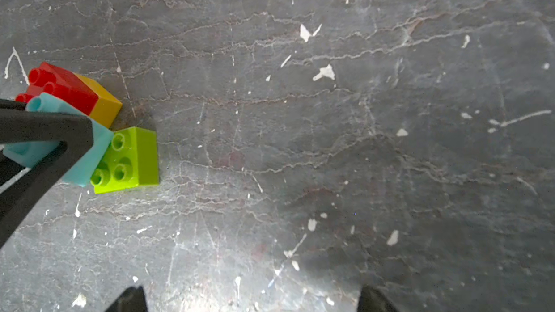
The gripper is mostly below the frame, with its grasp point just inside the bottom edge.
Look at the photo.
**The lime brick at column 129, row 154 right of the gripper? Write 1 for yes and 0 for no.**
0

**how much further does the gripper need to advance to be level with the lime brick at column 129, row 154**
Close to 7.9 centimetres.

